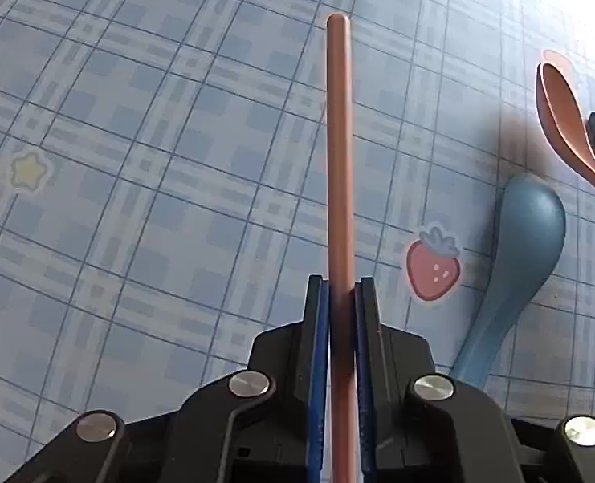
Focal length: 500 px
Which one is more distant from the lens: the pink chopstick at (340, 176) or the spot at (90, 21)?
The spot at (90, 21).
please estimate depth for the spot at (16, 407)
0.143 m.
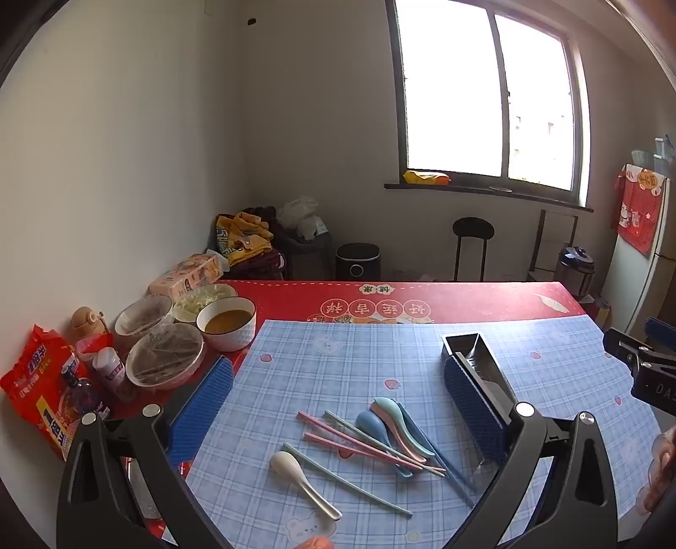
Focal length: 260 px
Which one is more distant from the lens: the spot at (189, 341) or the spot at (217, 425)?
The spot at (189, 341).
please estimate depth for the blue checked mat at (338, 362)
0.513 m.
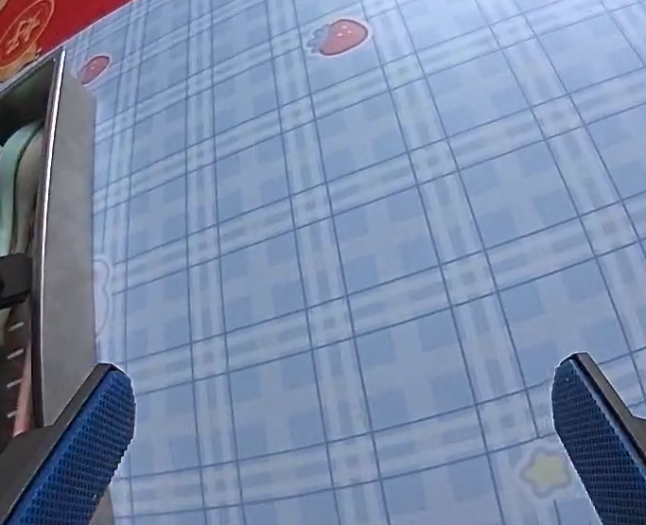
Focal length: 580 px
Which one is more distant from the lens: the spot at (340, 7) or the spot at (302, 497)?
The spot at (340, 7).
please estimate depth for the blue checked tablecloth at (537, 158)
0.198 m.
